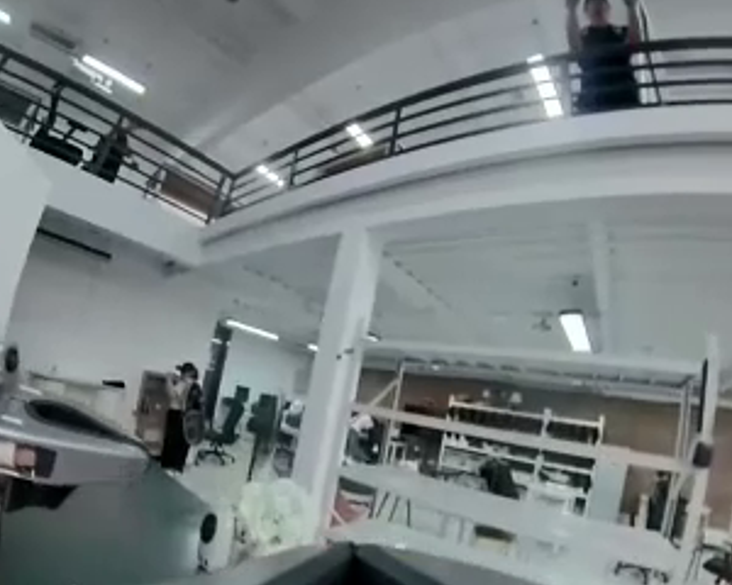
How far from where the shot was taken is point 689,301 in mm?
2745

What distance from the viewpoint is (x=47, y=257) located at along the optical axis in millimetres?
3857

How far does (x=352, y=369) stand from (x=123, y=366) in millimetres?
3943

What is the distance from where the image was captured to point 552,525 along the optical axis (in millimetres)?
1676

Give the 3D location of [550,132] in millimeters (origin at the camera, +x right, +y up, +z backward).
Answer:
(1010, 917, -1913)

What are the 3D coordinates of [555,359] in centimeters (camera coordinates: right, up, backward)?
(99.9, -32.8, -179.2)

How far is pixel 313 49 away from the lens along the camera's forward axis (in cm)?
456.7

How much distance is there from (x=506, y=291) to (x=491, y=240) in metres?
1.033

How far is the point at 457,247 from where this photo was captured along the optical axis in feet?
10.619

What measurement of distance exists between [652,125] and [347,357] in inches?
88.05

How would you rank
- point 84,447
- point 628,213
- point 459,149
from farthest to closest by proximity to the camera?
point 459,149, point 628,213, point 84,447

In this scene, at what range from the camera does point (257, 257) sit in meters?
3.670

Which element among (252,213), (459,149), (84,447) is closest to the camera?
(84,447)

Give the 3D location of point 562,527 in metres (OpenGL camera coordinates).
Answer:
(1.117, -1.270, -1.635)

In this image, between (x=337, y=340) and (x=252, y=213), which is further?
(x=252, y=213)

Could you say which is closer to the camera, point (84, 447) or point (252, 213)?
point (84, 447)

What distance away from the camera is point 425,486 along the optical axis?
7.523 ft

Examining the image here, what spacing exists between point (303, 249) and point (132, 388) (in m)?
3.508

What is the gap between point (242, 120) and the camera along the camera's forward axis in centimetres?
533.0

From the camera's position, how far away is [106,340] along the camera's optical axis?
439.1 cm

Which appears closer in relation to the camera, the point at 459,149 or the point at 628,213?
the point at 628,213

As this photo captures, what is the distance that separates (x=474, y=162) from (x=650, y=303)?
2.354 metres

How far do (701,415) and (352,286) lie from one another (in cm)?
210.0
